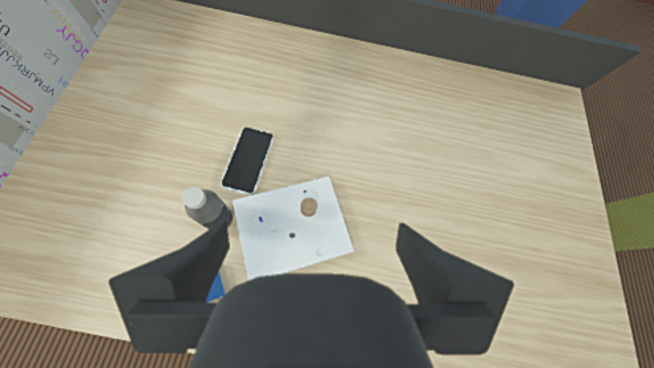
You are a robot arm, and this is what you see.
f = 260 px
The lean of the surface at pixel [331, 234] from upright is 90°.
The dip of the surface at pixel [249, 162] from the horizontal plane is 0°.
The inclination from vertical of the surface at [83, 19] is 0°.
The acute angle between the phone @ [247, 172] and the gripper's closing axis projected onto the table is 77°.
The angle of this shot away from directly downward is 22°.
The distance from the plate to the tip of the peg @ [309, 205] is 2.6 cm.
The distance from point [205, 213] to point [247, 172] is 16.1 cm.
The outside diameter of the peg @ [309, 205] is 3.3 cm.
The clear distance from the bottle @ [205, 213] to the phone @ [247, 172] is 3.5 cm.
